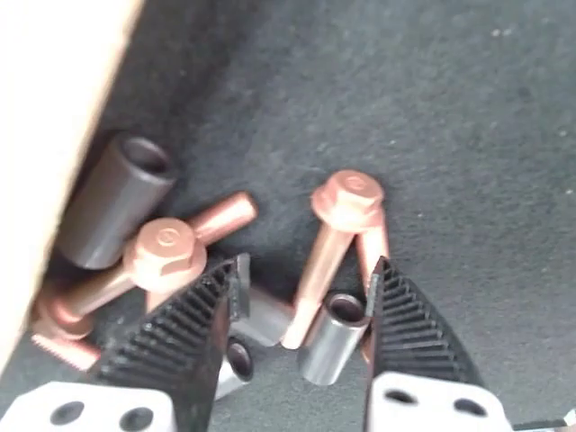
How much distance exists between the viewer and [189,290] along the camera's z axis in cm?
11.0

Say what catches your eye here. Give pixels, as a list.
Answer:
- cardboard box (45,135)

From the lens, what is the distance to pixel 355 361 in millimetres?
169

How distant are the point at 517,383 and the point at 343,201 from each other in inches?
5.69

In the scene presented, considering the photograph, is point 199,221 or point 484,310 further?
point 484,310

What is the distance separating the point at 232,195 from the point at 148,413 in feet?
0.20

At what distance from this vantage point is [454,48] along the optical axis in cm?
10.1

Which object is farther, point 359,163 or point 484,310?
point 484,310

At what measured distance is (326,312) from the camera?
13.6cm

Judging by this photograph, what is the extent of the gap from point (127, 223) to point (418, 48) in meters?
0.09

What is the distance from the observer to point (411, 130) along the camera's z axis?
113 millimetres

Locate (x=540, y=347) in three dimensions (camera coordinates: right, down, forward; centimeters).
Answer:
(11.0, 5.8, 17.3)

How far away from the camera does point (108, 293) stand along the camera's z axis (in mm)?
122

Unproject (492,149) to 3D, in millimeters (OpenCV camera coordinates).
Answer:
(61, -17, 118)

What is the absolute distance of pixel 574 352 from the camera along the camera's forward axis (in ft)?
0.58

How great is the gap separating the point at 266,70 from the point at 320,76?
0.53 inches

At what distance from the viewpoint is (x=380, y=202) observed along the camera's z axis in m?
0.11
